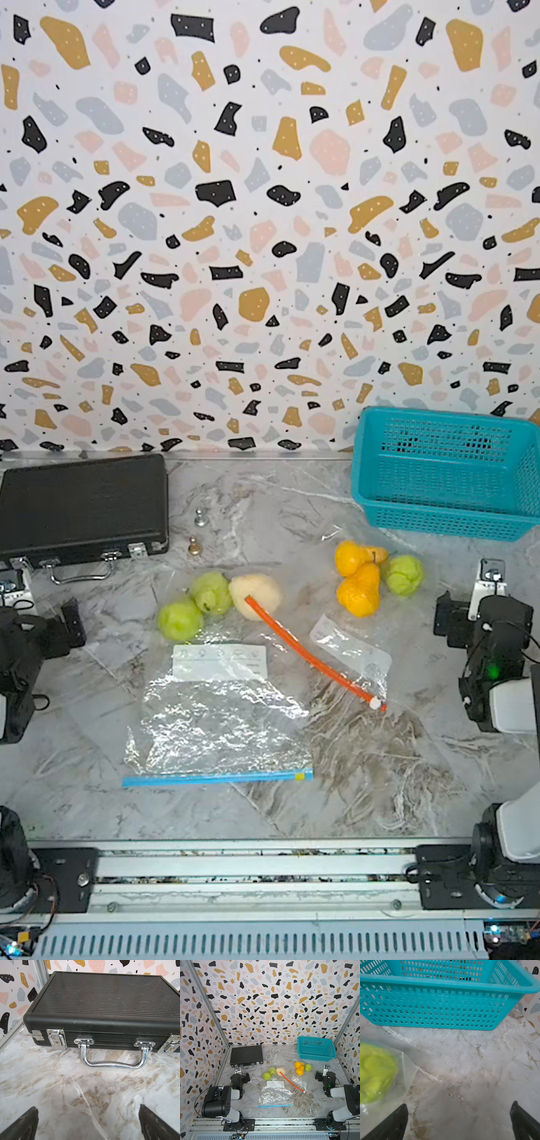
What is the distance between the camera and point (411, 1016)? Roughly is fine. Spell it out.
twenty-one centimetres
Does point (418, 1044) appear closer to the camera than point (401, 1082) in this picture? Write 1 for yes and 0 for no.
0
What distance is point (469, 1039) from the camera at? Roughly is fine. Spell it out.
twenty-two centimetres
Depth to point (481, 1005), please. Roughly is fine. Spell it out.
seventeen centimetres
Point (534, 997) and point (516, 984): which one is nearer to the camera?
point (516, 984)
